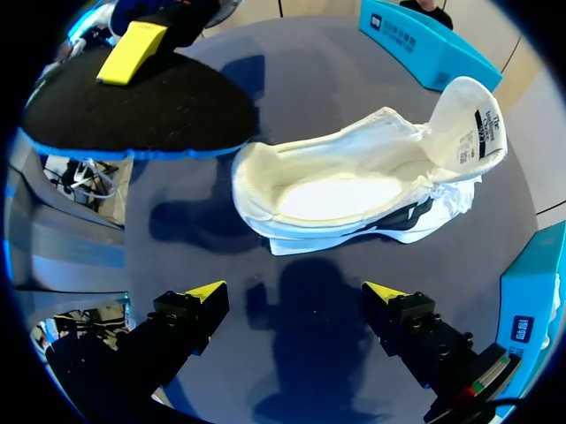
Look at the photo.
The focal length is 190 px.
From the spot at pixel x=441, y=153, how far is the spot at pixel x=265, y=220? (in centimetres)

15.3 centimetres

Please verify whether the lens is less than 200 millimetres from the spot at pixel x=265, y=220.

Yes

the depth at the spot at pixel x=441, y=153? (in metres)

0.114 metres

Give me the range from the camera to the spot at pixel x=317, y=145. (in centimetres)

13.5 centimetres

